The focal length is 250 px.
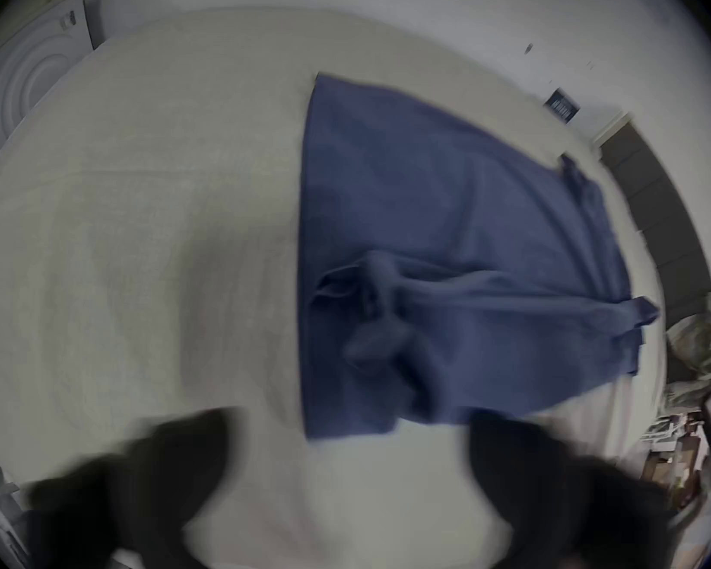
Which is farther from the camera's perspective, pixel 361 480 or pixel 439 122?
pixel 439 122

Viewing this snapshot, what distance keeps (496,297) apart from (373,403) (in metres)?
0.12

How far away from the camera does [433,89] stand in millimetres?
284

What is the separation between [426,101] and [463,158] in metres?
0.11

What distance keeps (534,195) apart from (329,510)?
0.39 m

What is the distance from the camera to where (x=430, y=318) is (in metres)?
0.15

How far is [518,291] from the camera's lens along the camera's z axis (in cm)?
18.1

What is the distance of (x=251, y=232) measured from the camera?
0.486ft

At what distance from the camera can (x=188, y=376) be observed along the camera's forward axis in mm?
114

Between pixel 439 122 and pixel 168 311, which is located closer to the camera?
pixel 168 311

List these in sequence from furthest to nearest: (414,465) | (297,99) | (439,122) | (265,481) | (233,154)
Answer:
(439,122), (297,99), (233,154), (414,465), (265,481)

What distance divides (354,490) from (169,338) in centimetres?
14.7

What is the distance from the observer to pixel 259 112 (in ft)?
0.59

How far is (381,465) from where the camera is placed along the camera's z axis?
126 millimetres

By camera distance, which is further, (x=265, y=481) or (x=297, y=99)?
(x=297, y=99)

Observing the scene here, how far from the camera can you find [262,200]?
15.6cm

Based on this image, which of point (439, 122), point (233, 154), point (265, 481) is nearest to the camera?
point (265, 481)

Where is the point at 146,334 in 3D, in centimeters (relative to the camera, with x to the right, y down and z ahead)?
(-12.7, 2.9, 11.2)

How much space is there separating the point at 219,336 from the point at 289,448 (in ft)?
0.25

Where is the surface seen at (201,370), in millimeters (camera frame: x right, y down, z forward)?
(-88, 48, 117)

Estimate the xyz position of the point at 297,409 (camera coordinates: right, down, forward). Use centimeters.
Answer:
(-3.2, 7.1, 12.6)

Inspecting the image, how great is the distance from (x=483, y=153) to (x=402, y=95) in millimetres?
122

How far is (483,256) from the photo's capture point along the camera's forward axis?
0.583ft
